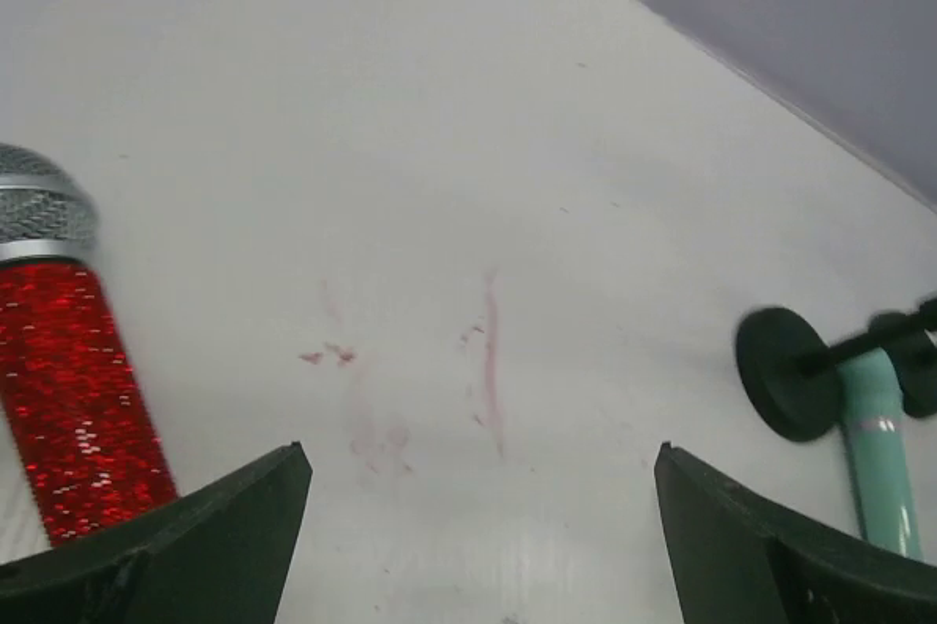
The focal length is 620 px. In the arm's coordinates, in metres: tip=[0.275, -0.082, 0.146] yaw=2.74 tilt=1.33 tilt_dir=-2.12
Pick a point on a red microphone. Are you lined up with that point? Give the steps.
Red microphone: at (88, 447)
Where the gripper would land, going straight down: (319, 541)
Offset right in the image ~ -0.086 m
Offset up in the image ~ 0.016 m
Image right, in the arm's axes = (cos(yaw), sin(yaw)) = (cos(2.74), sin(2.74)) = (-0.920, 0.391)
Image up, in the arm's axes = (-sin(yaw), cos(yaw)) = (-0.391, -0.920)
Move = offset right * image right + offset up * image up = -0.086 * (-0.920, 0.391) + 0.016 * (-0.391, -0.920) = (0.073, -0.048) m
Goal = tip + move = (0.275, -0.082) + (0.073, -0.048) = (0.348, -0.130) m
Length of the move = sqrt(0.073**2 + (-0.048)**2) = 0.087 m
Lined up (within 0.02 m)? 0.087 >= 0.02, so no
